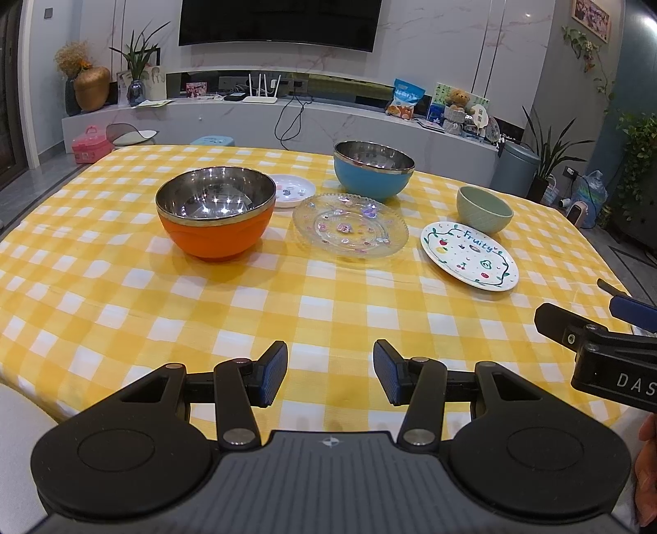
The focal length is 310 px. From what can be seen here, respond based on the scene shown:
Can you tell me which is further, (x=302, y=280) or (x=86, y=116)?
(x=86, y=116)

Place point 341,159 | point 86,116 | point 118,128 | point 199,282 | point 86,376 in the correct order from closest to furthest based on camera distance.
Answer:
point 86,376
point 199,282
point 341,159
point 118,128
point 86,116

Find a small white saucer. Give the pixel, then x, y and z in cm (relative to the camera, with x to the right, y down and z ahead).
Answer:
[292,190], at (-5.4, -12.6, 45.2)

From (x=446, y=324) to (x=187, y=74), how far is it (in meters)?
2.15

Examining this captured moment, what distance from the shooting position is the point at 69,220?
33.1cm

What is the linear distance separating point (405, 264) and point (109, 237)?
0.37 meters

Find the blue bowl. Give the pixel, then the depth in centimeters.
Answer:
(373, 170), 40.0 centimeters

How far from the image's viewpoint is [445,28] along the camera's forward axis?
1.31m

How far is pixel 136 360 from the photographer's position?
0.21 m

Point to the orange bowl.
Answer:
(216, 211)

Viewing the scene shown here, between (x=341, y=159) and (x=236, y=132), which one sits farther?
(x=236, y=132)

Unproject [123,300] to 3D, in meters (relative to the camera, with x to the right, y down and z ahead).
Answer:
(-0.197, 0.025, 0.248)

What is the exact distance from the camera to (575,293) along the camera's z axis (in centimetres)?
36.5

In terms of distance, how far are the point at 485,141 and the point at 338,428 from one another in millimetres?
2000

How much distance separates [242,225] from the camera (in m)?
0.27

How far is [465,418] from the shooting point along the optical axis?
0.21 m

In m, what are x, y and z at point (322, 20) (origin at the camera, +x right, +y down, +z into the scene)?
(-0.034, -1.426, 1.290)

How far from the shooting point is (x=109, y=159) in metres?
0.51

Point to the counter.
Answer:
(122, 296)

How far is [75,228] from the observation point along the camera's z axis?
0.32 meters

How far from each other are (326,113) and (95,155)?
4.775 ft

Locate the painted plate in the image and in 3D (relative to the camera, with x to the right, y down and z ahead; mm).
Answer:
(470, 255), at (190, -25, 379)

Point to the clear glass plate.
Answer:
(351,225)
